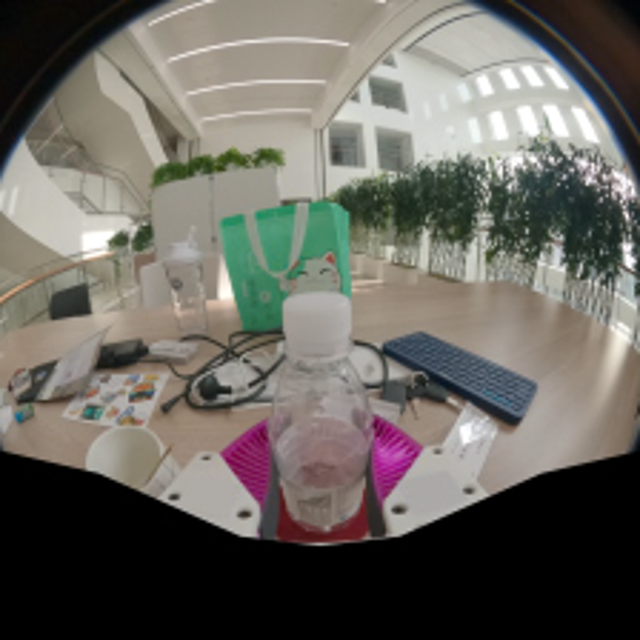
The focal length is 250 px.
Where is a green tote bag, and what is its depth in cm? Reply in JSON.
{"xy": [275, 255], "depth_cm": 45.6}
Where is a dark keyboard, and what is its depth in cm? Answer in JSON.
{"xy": [492, 387], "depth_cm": 27.6}
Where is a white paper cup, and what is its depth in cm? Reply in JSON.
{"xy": [144, 447], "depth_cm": 14.5}
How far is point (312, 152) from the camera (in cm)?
619.2
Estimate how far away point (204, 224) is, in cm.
236.0
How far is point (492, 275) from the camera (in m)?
2.08
